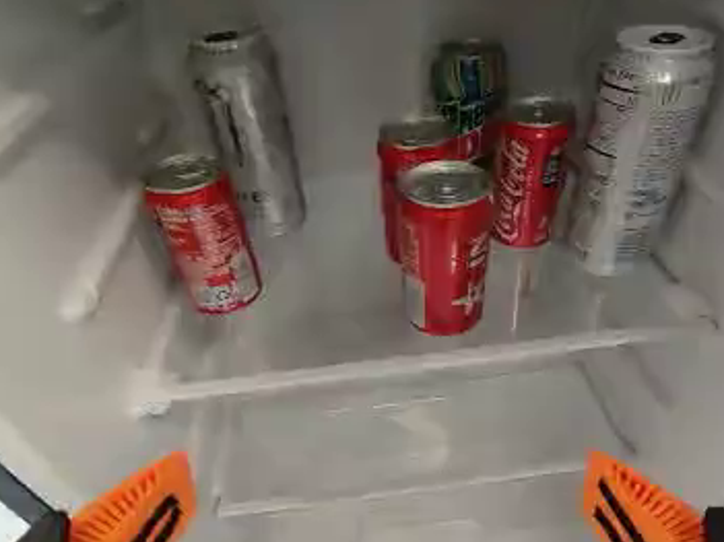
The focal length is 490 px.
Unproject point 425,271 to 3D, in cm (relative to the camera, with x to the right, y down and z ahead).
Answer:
(4.0, 0.1, 31.2)

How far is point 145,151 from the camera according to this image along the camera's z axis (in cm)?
40.7

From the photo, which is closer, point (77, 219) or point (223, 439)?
point (77, 219)

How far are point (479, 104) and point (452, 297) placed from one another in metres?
0.205

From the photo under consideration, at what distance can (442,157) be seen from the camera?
1.171ft

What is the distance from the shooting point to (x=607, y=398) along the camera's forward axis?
0.466 m

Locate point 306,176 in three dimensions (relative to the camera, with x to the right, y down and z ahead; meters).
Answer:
(-0.056, -0.092, 0.528)

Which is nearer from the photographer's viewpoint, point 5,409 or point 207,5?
point 5,409

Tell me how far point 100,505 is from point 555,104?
0.382 metres

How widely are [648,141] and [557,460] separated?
11.57 inches

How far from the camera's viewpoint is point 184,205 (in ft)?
1.080

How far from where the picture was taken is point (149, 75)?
1.451ft

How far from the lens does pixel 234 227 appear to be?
1.165 ft

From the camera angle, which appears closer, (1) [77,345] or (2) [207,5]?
(1) [77,345]

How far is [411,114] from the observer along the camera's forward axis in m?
0.506

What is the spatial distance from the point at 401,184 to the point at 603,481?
0.205m

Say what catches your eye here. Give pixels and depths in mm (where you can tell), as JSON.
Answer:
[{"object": "separate red can", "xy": [203, 235], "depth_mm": 343}, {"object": "silver can", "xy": [248, 128], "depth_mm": 402}, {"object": "tall light can", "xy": [646, 149], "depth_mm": 313}, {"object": "glass shelf", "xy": [434, 361]}, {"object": "dark green can", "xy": [465, 85], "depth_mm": 439}]

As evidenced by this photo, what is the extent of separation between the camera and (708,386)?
0.333 metres
